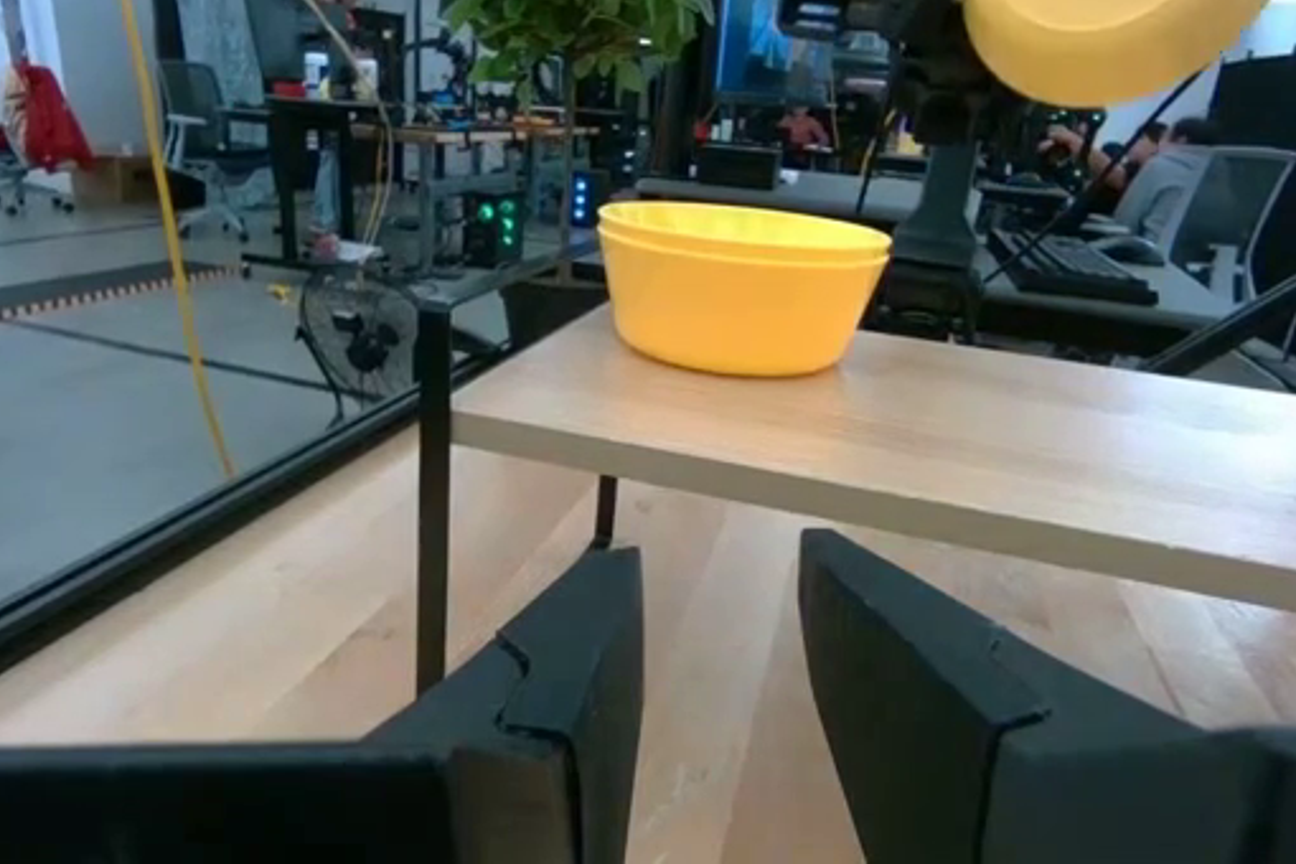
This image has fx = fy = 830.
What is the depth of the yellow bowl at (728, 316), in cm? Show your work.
Physical size ≈ 9.8 cm
Edges: (610, 295), (860, 318)
Size in the image = √((860 − 610)² + (318 − 295)²) = 251 px
Distance = focal length × physical size / size in the image = 830 × 9.8 / 251 = 32.4 cm
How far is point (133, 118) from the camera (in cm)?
445.2
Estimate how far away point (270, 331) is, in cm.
329.3
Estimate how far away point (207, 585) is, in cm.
39.9
